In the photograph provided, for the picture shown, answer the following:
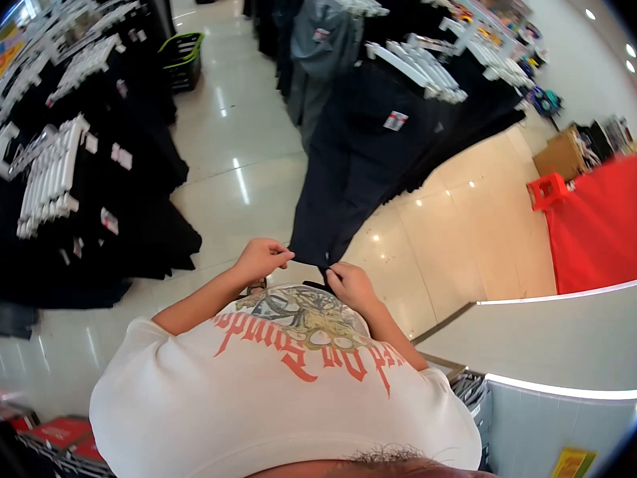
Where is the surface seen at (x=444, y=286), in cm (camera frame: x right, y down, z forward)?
(98.8, 37.0, 169.6)

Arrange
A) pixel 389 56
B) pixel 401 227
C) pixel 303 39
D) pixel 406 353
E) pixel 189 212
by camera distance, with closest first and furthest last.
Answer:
1. pixel 406 353
2. pixel 389 56
3. pixel 303 39
4. pixel 189 212
5. pixel 401 227

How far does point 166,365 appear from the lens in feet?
0.557

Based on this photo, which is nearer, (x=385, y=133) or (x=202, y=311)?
(x=202, y=311)

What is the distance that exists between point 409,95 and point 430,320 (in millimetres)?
1545

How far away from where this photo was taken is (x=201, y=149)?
1579 mm

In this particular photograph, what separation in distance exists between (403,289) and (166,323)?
151.9 cm

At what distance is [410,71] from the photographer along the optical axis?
547mm

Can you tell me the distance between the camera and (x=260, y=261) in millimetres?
467

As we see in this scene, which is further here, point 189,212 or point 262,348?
point 189,212

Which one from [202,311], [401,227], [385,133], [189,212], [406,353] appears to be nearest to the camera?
[202,311]

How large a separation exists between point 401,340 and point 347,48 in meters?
1.109

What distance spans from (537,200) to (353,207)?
3.291 meters

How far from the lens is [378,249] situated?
1654 mm

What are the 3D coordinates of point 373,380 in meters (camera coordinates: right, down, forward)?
(0.057, 0.143, 0.211)

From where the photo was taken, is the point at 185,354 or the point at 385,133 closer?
the point at 185,354

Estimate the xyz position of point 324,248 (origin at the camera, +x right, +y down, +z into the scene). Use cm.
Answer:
(1.6, 2.5, 63.0)

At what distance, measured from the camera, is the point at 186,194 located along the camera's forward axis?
150.7 centimetres

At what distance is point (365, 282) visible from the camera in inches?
19.35

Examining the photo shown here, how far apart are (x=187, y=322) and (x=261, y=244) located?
223 mm

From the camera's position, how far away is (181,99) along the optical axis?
169.2cm

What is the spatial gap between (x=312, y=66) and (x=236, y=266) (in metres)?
1.071

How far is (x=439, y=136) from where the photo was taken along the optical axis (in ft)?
2.423
